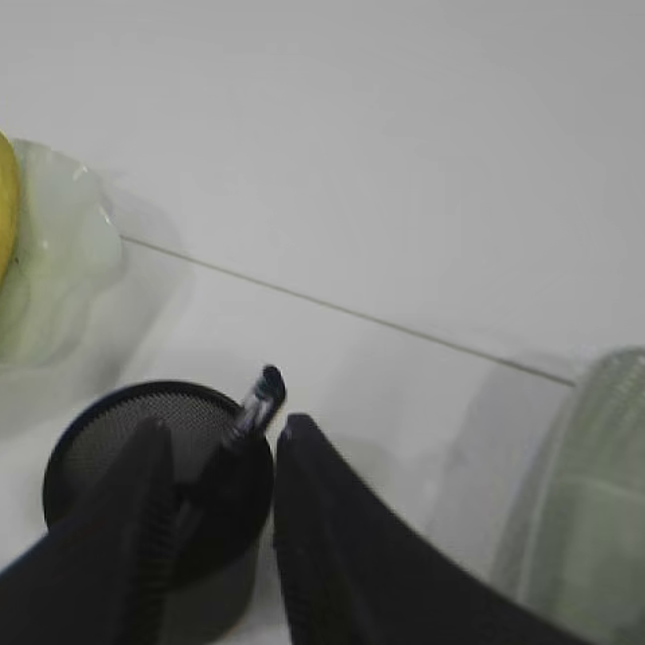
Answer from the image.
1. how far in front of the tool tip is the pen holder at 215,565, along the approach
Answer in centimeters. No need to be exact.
6 cm ahead.
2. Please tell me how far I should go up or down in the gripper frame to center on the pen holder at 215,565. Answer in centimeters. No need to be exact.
It's 10 cm down in the gripper's frame.
